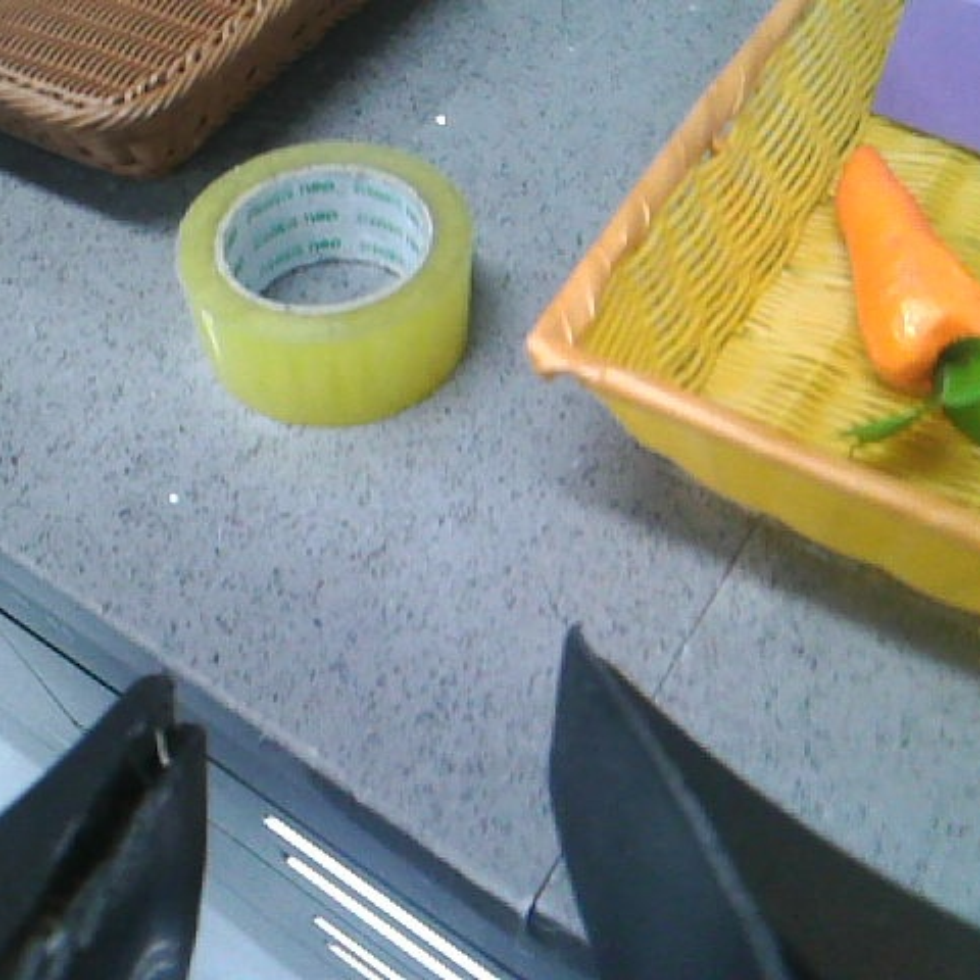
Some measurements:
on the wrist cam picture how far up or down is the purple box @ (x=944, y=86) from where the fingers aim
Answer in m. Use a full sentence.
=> For the arm to point straight at the purple box, its up/down shift in the gripper's own frame is 0.071 metres up.
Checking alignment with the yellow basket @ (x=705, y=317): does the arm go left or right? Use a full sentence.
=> With the gripper as reference, the yellow basket @ (x=705, y=317) sits to the right.
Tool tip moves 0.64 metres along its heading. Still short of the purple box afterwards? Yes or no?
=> No
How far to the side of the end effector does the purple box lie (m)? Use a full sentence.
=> The side-to-side move that centers the gripper on the purple box is 0.240 metres to the right.
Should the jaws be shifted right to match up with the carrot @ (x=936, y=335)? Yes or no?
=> Yes
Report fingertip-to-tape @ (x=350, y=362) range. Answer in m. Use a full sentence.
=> The tape is located 0.250 metres from the end effector's fingertips.
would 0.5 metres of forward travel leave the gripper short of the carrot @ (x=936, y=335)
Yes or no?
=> No
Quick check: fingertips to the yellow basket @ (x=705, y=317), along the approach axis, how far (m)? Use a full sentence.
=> The forward distance from the fingertips along the gripper's axis to the yellow basket @ (x=705, y=317) is 0.260 metres.
